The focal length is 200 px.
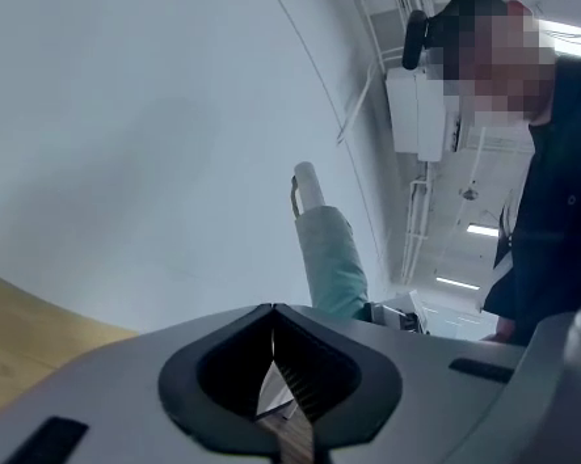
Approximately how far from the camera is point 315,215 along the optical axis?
25.1cm

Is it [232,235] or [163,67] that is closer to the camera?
[163,67]

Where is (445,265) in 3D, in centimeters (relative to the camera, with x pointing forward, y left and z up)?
(492.3, -433.4, -104.0)

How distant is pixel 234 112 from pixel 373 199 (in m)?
1.884

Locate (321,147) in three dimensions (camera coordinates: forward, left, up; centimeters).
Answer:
(104.3, -18.3, 47.0)

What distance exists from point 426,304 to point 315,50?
6.716 meters

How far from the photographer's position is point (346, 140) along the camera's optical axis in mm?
1293

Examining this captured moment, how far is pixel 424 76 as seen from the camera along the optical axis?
43.90 inches

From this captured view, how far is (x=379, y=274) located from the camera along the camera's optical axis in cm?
347.1

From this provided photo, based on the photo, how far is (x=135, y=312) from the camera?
1.518 feet

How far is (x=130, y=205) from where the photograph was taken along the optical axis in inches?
15.78

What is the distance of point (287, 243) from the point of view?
973 mm

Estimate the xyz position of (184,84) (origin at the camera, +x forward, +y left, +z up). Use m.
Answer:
(0.412, 0.294, 0.409)

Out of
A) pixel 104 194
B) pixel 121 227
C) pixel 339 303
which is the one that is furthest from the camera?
pixel 121 227

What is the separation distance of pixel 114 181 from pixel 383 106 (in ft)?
7.585

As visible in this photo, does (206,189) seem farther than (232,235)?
No

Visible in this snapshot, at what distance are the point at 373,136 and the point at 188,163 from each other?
186.8cm

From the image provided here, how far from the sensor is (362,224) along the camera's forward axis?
1.945m

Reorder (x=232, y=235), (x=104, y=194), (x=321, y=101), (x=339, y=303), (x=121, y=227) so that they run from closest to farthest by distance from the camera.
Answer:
(x=339, y=303), (x=104, y=194), (x=121, y=227), (x=232, y=235), (x=321, y=101)

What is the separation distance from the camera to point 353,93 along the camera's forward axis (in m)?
1.258

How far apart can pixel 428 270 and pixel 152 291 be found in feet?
23.080

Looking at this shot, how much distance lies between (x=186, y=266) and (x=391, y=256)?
4690 millimetres

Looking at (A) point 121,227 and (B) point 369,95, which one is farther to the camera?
(B) point 369,95
